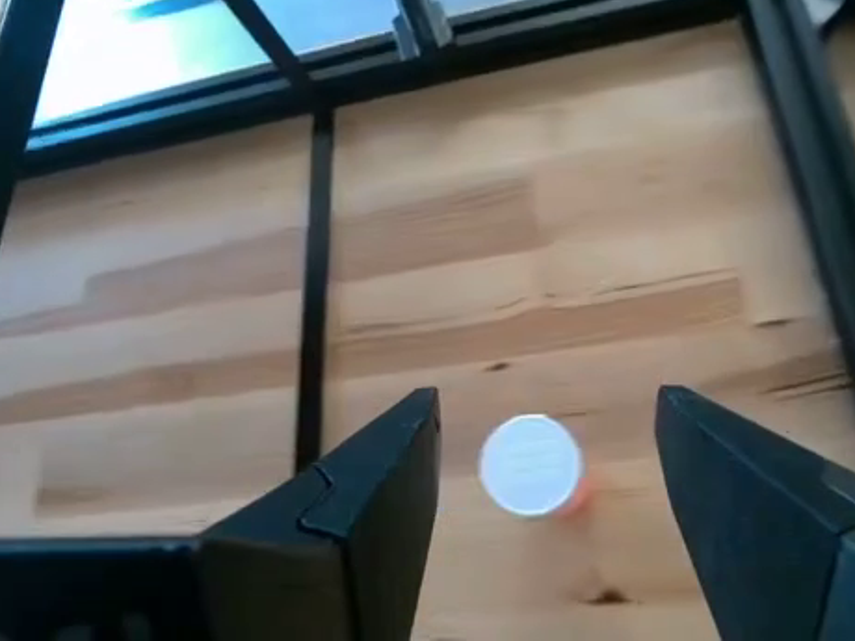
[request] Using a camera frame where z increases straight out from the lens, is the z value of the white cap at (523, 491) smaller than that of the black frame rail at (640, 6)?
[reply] yes
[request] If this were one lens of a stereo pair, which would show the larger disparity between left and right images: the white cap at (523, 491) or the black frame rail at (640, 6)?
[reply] the white cap
